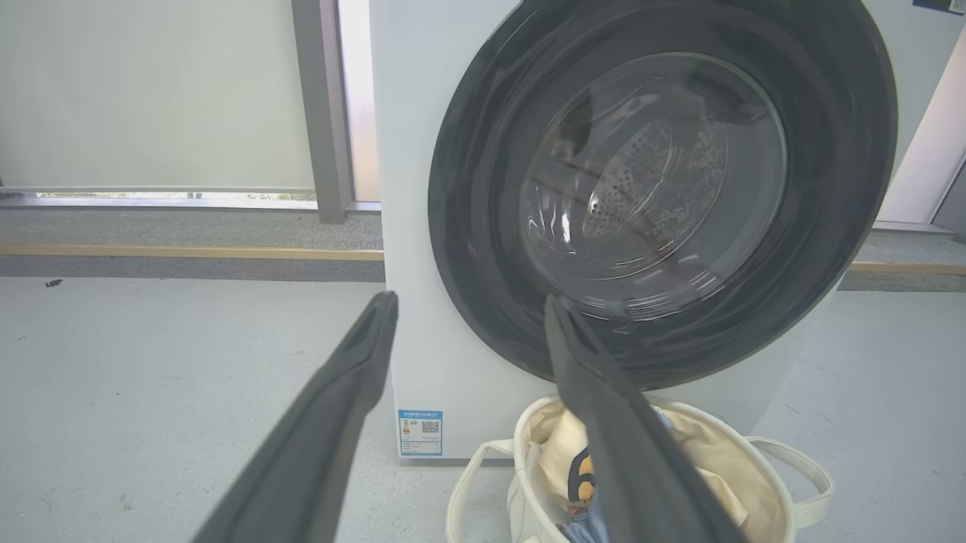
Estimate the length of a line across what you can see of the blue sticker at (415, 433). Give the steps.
Physical span ≈ 6.9 cm
Opposite edges: (399, 433), (441, 433)
Span in pixels = 441 - 399 = 42 px
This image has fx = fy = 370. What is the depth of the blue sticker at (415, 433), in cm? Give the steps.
Depth = focal length · physical span / span in pixels = 370 · 6.9 / 42 = 60.8 cm
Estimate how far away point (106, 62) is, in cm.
114.5
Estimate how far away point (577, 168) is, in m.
0.43
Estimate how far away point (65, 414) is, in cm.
70.6
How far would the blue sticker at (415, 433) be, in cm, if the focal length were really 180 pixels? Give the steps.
Depth = focal length · physical span / span in pixels = 180 · 6.9 / 42 = 29.6 cm
